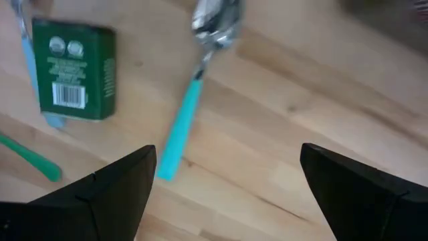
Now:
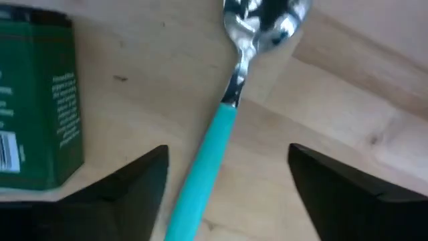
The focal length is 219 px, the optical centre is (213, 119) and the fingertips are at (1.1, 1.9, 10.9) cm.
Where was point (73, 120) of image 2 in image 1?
[111, 85]
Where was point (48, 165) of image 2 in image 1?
[98, 106]
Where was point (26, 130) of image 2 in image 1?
[90, 86]
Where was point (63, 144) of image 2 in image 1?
[105, 97]
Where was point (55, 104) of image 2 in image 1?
[104, 74]
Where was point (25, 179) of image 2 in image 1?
[86, 112]
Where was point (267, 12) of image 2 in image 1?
[219, 28]
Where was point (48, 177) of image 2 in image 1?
[97, 112]
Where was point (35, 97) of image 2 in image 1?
[96, 69]
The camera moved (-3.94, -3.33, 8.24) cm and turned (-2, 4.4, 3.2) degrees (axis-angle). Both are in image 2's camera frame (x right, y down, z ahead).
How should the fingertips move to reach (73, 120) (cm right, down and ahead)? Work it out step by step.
Same point in image 1: (111, 85)
Lens distortion: small
Corrected for the turn = (111, 85) rotated by (2, -4.4, -3.2) degrees = (87, 82)
Disparity in y = 82 - 120 = -38 px
Pixels from centre = 82 - 119 = -37 px
Depth = (focal length · move down - pixels from centre · move ahead) / disparity = (219 · (-3.33) - (-37) · 8.24) / (-38) = (-729.27 - (-304.88)) / (-38) = -424.39 / (-38) = 11.2 cm
Right of the camera = (x - centre x) · depth / focal length = (73 - 213) · 11.2 / 219 = -7.2 cm
Down from the camera = (y - centre y) · depth / focal length = (120 - 119) · 11.2 / 219 = 0.1 cm
Offset = (right, down, depth) - fingertips = (-7.2, 0.1, 11.2) - (1.1, 1.9, 10.9) = (-8.3, -1.8, 0.3) cm
Between the fingers? no
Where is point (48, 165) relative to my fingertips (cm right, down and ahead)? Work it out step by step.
Same point in image 1: (98, 106)
Lens distortion: small
Corrected for the turn = (98, 106) rotated by (2, -4.4, -3.2) degrees = (75, 105)
Disparity in y = 105 - 165 = -60 px
Pixels from centre = 105 - 119 = -14 px
Depth = (focal length · move down - pixels from centre · move ahead) / disparity = (219 · (-3.33) - (-14) · 8.24) / (-60) = (-729.27 - (-115.36)) / (-60) = -613.91 / (-60) = 10.2 cm
Right of the camera = (x - centre x) · depth / focal length = (48 - 213) · 10.2 / 219 = -7.7 cm
Down from the camera = (y - centre y) · depth / focal length = (165 - 119) · 10.2 / 219 = 2.1 cm
Offset = (right, down, depth) - fingertips = (-7.7, 2.1, 10.2) - (1.1, 1.9, 10.9) = (-8.8, 0.2, -0.7) cm
Between the fingers? no
